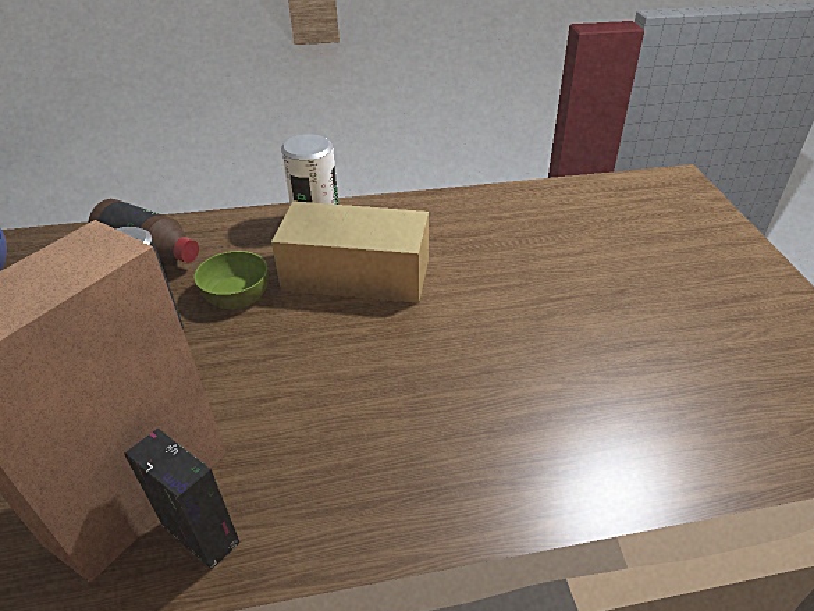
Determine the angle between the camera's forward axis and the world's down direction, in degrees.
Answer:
49°
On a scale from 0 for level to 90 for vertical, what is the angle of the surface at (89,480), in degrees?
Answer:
90°
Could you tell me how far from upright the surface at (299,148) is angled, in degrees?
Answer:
89°
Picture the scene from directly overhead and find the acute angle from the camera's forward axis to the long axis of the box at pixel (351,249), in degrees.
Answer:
80°
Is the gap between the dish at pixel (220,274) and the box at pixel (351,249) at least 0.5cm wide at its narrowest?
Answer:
yes
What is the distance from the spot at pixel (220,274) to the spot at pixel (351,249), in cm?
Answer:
18.7cm
